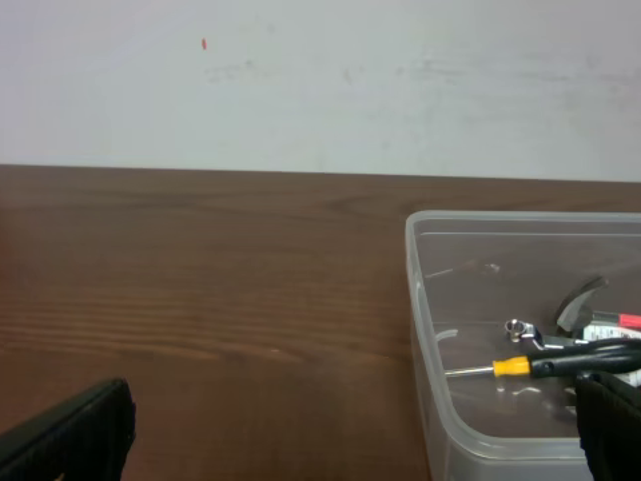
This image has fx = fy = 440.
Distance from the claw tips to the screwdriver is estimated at 9.5in.
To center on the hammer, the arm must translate right.
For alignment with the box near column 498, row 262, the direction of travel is right.
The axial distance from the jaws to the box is 8.0in.
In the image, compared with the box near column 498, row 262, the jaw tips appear lower.
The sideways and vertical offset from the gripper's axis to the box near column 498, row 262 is 3.6in right and 3.1in down.
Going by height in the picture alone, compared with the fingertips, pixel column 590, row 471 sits lower.
